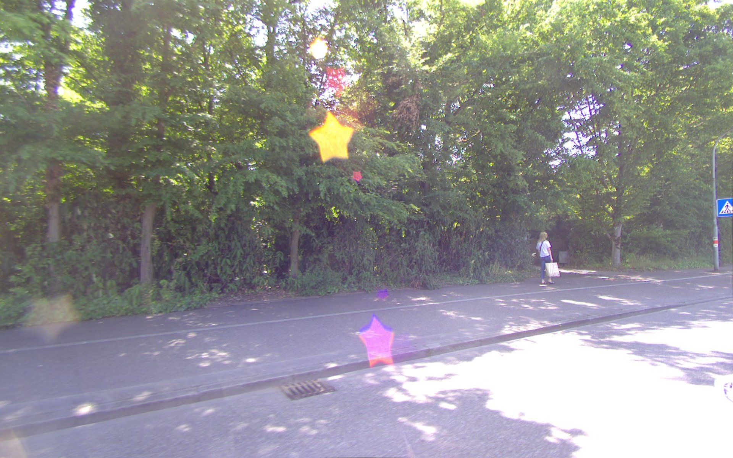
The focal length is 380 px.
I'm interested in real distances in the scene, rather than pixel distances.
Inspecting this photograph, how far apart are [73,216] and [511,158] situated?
12587 mm

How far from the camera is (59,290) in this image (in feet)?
25.0

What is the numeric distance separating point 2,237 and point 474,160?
1334 centimetres

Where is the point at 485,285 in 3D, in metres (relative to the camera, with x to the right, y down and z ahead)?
(3.47, 1.55, 11.24)

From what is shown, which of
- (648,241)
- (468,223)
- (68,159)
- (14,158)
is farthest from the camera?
(648,241)

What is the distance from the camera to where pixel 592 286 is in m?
11.2

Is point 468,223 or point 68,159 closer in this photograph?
point 68,159

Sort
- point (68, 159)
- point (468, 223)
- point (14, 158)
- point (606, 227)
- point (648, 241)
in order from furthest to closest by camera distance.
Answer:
point (606, 227)
point (648, 241)
point (468, 223)
point (14, 158)
point (68, 159)

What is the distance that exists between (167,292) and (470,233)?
442 inches

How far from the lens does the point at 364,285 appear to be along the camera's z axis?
991 cm

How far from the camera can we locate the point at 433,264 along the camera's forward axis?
12.0 metres

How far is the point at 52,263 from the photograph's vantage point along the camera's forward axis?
7.70 meters

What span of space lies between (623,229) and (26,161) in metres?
22.6

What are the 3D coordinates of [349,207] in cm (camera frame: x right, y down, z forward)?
(-43, -53, 844)

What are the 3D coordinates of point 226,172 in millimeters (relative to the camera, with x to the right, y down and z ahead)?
(-3001, -1204, 7903)

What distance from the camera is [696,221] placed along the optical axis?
21785mm

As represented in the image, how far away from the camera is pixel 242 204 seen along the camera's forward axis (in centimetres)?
811

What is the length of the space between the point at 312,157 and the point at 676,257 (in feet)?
63.7

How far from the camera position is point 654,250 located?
1903 centimetres

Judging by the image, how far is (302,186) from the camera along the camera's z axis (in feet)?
29.3

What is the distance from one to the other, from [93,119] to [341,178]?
5297mm

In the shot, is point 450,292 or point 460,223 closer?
point 450,292

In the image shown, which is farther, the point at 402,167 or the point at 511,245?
the point at 511,245
